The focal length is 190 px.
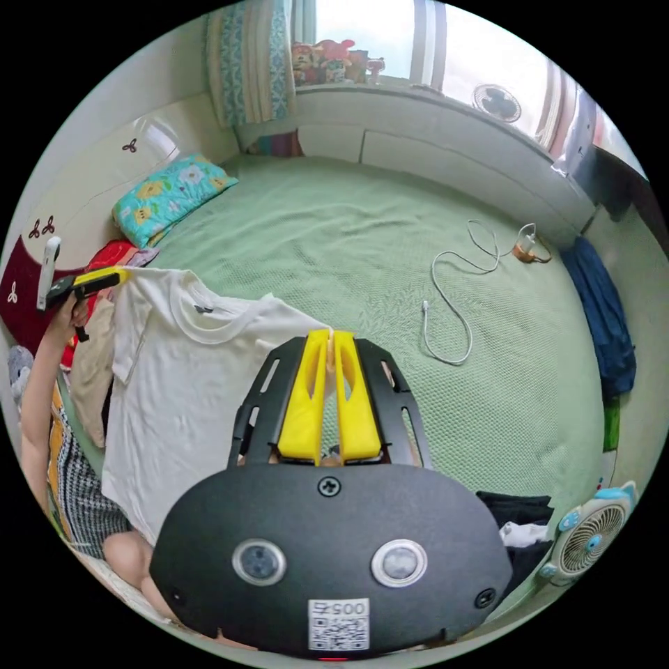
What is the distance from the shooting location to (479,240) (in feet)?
1.595

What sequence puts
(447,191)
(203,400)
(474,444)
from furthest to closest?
(447,191), (203,400), (474,444)

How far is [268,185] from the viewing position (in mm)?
615

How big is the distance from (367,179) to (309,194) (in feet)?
0.945

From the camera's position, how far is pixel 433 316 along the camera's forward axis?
14.07 inches

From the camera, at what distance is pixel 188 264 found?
1.393 ft

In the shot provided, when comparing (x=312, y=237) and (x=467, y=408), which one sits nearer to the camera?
(x=467, y=408)

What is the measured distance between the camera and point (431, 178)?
0.685m

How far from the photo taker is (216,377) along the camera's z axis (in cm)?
29.3

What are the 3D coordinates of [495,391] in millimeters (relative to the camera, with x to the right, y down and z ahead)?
(292, 99, 281)

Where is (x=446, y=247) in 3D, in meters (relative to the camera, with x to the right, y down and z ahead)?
(0.306, -0.253, 0.459)

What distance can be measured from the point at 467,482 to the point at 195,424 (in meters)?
0.453

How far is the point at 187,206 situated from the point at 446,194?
3.545 feet

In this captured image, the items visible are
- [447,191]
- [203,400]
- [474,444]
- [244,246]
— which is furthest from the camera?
[447,191]

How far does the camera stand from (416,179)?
68.3 cm

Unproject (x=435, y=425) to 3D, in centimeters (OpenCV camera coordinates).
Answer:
(15.1, 13.3, 25.9)

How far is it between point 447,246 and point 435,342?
0.323 m

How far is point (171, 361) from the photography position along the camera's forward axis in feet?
0.982

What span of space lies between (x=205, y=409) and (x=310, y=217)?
21.03 inches

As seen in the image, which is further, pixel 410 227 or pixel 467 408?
pixel 410 227

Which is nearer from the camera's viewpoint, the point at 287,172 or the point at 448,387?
the point at 448,387

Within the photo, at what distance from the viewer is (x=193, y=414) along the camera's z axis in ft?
0.868

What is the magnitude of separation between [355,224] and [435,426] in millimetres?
519
